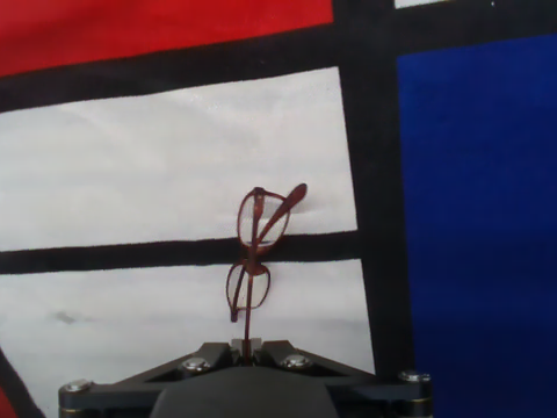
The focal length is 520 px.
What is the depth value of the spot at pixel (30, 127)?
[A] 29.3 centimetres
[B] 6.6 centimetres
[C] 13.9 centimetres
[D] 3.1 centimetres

[A]

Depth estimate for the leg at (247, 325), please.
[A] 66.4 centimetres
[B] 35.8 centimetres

[B]

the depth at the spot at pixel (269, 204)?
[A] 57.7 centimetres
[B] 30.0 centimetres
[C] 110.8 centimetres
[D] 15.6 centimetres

[B]

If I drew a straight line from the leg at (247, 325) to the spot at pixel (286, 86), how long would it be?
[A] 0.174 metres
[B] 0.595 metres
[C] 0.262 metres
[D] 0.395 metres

[A]

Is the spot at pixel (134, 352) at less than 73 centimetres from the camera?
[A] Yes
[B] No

[A]

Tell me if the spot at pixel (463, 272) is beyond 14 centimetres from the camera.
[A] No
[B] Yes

[B]

